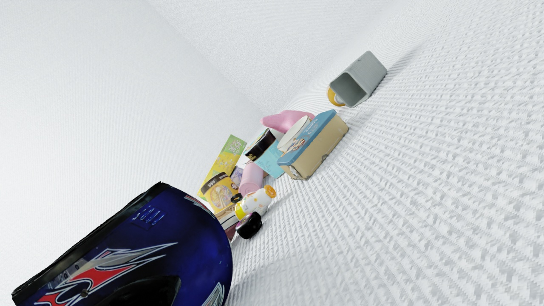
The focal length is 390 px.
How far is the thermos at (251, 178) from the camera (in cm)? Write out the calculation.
Edge pixels: (252, 161), (243, 196)
Actual size across the line of sight ≈ 11.1 cm
Size in the image = sqrt((252 - 243)^2 + (196 - 161)^2) = 36 px
Depth = focal length * actual size / size in the image = 390 * 11.1 / 36 = 120.2 cm
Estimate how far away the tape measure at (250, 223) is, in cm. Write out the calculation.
Edge pixels: (239, 235), (260, 215)
Actual size across the line of sight ≈ 6.3 cm
Size in the image = sqrt((260 - 239)^2 + (235 - 215)^2) = 29 px
Depth = focal length * actual size / size in the image = 390 * 6.3 / 29 = 84.7 cm
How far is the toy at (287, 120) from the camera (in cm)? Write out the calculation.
Edge pixels: (268, 127), (311, 113)
Actual size across the line of sight ≈ 13.3 cm
Size in the image = sqrt((311 - 268)^2 + (127 - 113)^2) = 45 px
Depth = focal length * actual size / size in the image = 390 * 13.3 / 45 = 115.3 cm
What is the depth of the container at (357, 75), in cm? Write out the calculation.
Edge pixels: (333, 104), (380, 61)
Actual size across the line of sight ≈ 16.4 cm
Size in the image = sqrt((380 - 333)^2 + (104 - 61)^2) = 64 px
Depth = focal length * actual size / size in the image = 390 * 16.4 / 64 = 99.9 cm
